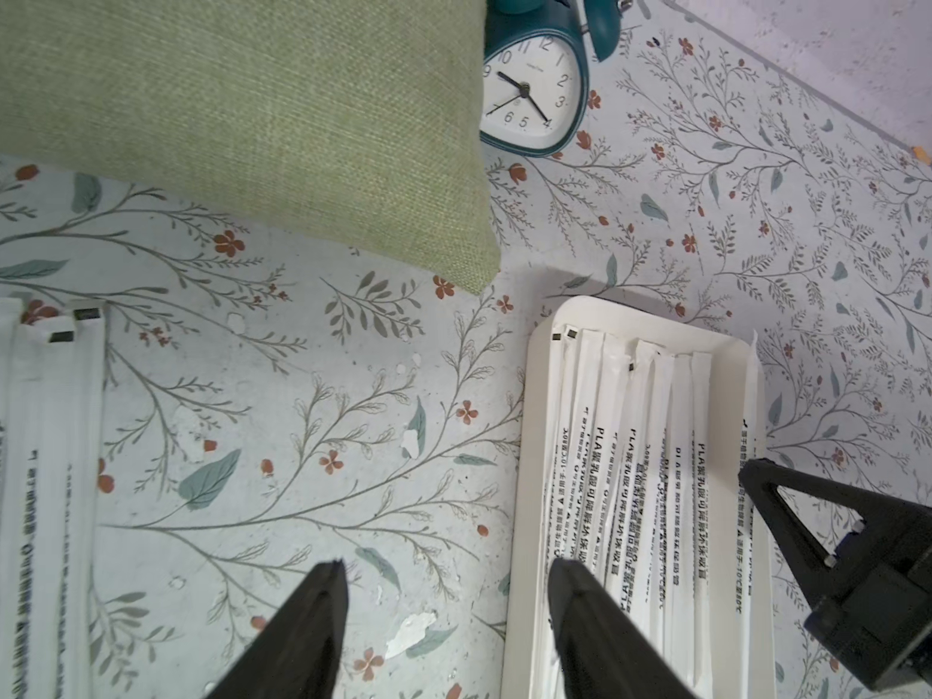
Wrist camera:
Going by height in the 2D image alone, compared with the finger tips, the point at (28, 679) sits lower.
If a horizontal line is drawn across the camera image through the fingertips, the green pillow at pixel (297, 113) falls above it.
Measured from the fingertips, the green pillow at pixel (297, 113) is 0.152 meters away.
